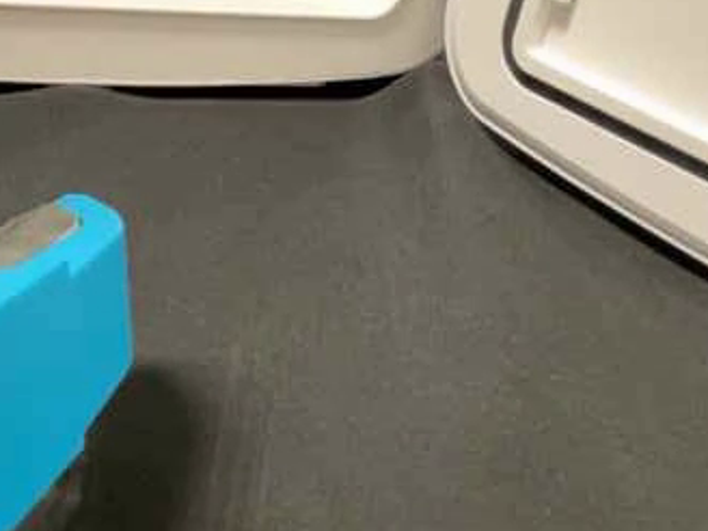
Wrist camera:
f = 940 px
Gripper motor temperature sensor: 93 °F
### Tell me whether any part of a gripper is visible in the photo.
Yes, part of a gripper is visible.

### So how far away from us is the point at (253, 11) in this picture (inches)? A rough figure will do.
That's 13 inches.

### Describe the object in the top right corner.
It is an off-white plastic piece with a rounded corner and a dark seal-like line running along its rim.

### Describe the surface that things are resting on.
A plain dark grey surface

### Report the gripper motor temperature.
The gripper motor temperature is 93 °F.

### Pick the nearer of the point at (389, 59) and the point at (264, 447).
Closer: the point at (264, 447)

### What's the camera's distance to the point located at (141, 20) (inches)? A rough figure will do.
The camera is 12 inches from the point located at (141, 20).

